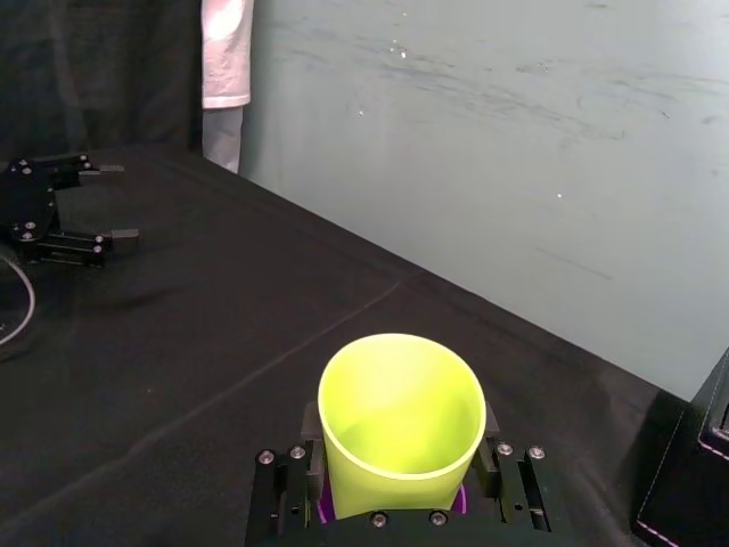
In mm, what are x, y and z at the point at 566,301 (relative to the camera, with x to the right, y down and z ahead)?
(304, 32, 689)

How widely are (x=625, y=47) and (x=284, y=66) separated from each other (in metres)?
0.673

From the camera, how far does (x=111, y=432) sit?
0.965 ft

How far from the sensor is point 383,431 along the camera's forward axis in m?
0.190

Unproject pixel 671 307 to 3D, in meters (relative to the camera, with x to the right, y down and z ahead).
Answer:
(0.401, 0.035, 0.591)

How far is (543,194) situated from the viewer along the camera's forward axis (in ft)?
2.166

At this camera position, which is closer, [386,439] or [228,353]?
[386,439]

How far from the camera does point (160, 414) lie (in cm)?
31.0

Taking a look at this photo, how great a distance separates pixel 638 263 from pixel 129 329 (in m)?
0.612

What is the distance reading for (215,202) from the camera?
0.613m

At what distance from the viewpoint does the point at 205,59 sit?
834mm

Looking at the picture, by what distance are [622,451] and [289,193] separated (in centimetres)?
92.2

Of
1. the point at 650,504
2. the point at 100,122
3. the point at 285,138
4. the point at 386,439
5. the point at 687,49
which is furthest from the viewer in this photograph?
the point at 285,138

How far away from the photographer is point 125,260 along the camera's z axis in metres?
0.469

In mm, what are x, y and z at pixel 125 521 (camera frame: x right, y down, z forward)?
(-136, 134, 247)

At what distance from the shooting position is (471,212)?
756 millimetres

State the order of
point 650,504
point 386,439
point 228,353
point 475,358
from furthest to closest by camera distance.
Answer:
point 475,358 > point 228,353 > point 650,504 > point 386,439

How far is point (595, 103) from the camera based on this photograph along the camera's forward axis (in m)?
0.575

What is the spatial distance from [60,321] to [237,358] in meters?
0.159

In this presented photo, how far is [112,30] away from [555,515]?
2.784ft

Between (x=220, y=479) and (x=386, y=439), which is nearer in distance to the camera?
(x=386, y=439)

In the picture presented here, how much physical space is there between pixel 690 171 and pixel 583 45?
205 mm

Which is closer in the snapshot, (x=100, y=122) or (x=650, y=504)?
(x=650, y=504)
